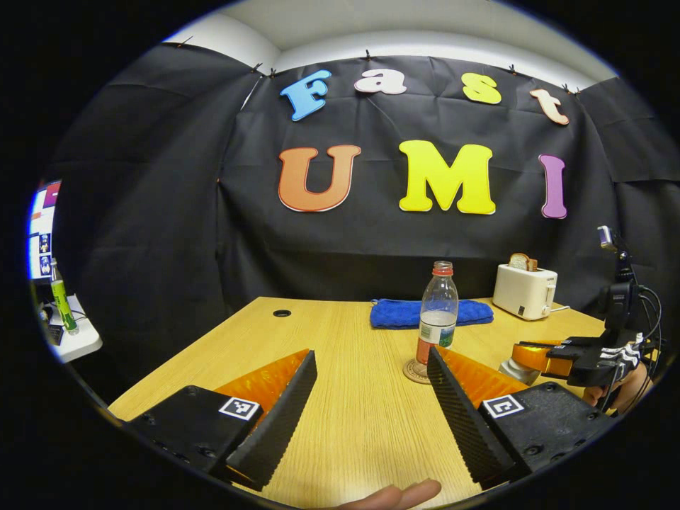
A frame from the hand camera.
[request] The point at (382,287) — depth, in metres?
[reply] It's roughly 0.738 m from the lens.
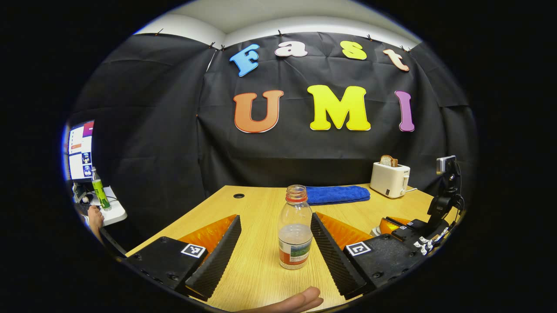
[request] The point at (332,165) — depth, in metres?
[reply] It's roughly 0.701 m from the lens.
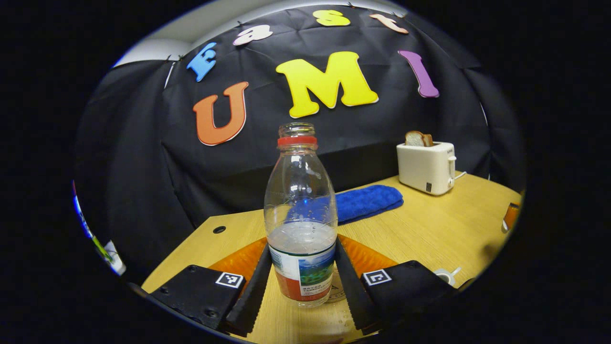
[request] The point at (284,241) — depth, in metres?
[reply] It's roughly 0.095 m from the lens.
